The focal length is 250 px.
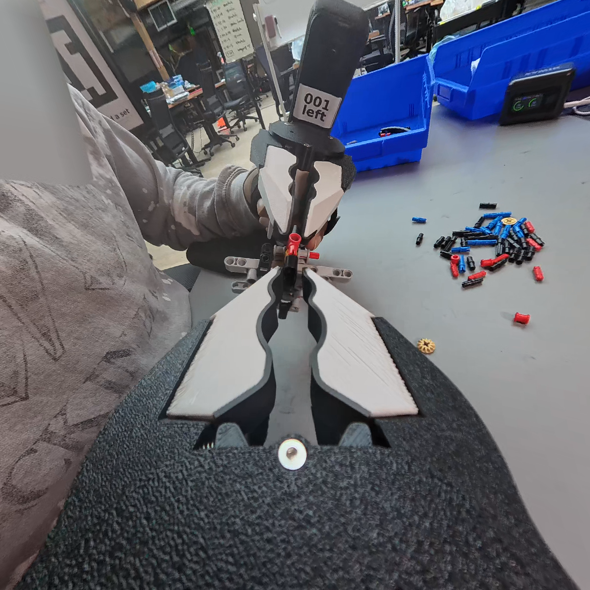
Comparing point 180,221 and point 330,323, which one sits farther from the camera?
point 180,221

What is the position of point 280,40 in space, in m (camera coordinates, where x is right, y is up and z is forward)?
(-0.105, 1.868, 1.818)

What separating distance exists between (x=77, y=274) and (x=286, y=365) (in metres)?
0.179

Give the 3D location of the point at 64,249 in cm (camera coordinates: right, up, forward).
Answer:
(-17.3, 3.4, 18.6)

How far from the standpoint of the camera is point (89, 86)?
602mm

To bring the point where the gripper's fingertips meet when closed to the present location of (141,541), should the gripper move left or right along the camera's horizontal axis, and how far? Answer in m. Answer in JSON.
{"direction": "left", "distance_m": 0.025}

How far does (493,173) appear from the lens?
33.3 centimetres

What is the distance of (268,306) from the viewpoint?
102mm

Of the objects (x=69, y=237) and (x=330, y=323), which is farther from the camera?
(x=69, y=237)

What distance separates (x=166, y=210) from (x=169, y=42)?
6412 millimetres

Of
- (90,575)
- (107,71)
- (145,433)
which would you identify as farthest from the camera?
(107,71)

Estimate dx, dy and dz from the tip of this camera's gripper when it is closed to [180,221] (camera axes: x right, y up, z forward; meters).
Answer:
(-0.172, 0.097, 0.221)

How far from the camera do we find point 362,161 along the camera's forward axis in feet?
1.425

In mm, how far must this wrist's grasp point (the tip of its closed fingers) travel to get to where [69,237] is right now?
183

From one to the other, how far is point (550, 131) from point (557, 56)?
150 millimetres

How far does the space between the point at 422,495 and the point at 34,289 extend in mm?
228

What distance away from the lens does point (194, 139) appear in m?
4.597

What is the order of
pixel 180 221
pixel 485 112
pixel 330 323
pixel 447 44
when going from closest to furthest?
pixel 330 323 < pixel 180 221 < pixel 485 112 < pixel 447 44

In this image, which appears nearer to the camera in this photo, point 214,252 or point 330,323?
point 330,323

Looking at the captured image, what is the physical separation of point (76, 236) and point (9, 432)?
5.46 inches

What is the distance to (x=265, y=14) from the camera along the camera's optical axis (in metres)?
1.724

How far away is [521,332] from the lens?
0.184 metres

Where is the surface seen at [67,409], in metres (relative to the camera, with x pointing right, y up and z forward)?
(-0.151, -0.076, 0.165)

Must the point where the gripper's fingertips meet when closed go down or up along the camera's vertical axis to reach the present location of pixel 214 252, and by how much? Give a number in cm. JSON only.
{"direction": "up", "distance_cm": 5.1}

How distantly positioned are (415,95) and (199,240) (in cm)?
56.7

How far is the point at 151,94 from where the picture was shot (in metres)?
3.180

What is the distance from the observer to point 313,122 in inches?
9.50
